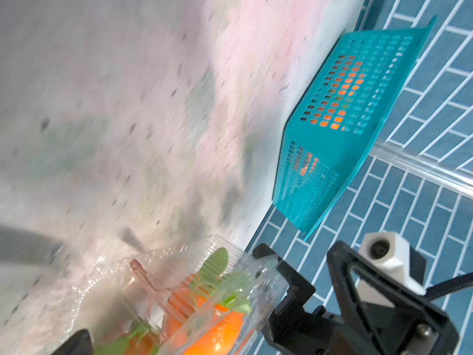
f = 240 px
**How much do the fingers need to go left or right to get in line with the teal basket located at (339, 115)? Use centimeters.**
16.6 cm right

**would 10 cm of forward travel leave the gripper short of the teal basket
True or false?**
true

